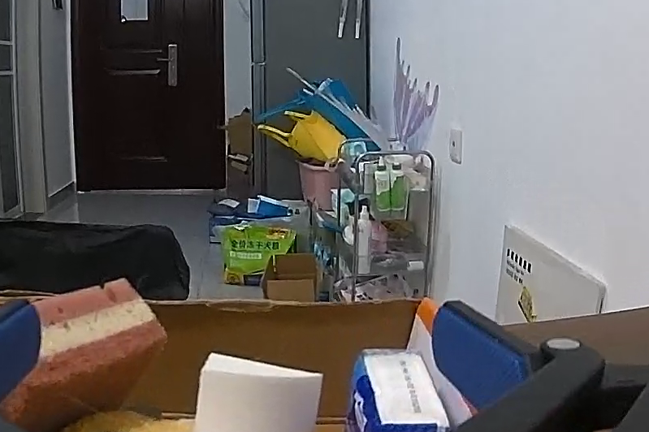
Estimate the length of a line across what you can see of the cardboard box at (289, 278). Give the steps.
Physical span ~ 18.6 cm
Opposite edges: (263, 278), (318, 278)
Span in the image = 318 - 263 = 55 px
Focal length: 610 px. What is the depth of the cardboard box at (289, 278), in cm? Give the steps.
Distance from the camera = focal length * physical span / span in the image = 610 * 18.6 / 55 = 206.3 cm
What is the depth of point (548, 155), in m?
1.072
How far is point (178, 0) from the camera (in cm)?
439.3
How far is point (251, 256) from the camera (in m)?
2.286
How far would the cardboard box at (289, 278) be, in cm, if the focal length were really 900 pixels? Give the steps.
Distance from the camera = focal length * physical span / span in the image = 900 * 18.6 / 55 = 304.4 cm
